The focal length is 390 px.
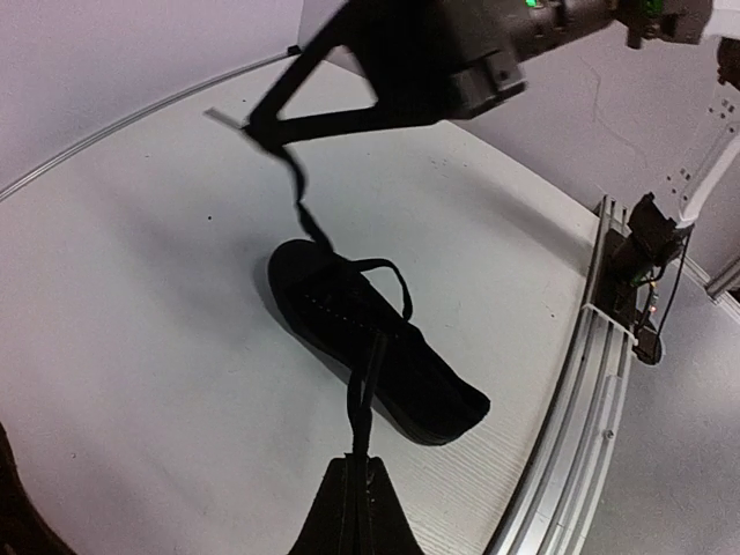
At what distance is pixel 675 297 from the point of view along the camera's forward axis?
531mm

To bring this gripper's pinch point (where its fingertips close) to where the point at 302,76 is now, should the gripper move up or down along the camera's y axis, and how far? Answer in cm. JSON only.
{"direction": "up", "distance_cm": 13.2}

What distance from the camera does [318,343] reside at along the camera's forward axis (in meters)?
0.351

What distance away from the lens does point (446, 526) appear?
0.287 meters

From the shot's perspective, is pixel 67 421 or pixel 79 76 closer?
pixel 67 421

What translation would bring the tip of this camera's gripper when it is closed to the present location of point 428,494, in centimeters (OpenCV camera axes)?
(6.0, 14.4, 21.0)

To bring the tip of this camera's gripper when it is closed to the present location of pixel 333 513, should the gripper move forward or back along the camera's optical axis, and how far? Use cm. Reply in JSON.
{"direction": "back", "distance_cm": 2.7}

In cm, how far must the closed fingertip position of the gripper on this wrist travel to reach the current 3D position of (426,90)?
13.7

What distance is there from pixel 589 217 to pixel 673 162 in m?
0.200

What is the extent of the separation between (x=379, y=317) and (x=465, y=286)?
0.533 ft

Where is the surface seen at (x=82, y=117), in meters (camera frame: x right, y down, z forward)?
(-0.436, -0.240, 0.481)

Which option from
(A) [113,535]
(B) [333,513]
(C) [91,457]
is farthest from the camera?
(C) [91,457]

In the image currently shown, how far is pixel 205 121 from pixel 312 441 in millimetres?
490

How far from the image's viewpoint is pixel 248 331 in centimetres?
36.5

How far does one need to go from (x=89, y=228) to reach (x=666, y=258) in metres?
0.734

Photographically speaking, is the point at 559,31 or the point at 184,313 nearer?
the point at 559,31

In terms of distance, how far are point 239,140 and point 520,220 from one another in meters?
0.437

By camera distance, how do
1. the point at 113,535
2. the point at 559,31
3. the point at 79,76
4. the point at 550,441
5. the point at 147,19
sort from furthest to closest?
the point at 147,19
the point at 79,76
the point at 550,441
the point at 113,535
the point at 559,31

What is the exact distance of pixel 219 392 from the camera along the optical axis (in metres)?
0.322

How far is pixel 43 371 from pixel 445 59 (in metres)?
0.407

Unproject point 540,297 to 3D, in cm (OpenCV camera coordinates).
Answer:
(23.5, 3.6, 47.5)

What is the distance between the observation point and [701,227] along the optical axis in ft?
1.833

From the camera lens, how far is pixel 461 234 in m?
0.514

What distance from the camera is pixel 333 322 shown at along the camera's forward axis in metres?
0.343

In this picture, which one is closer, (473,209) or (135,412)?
(135,412)

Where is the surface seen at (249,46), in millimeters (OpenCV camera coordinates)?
(-231, -466, 709)

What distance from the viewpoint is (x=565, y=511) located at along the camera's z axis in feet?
0.970
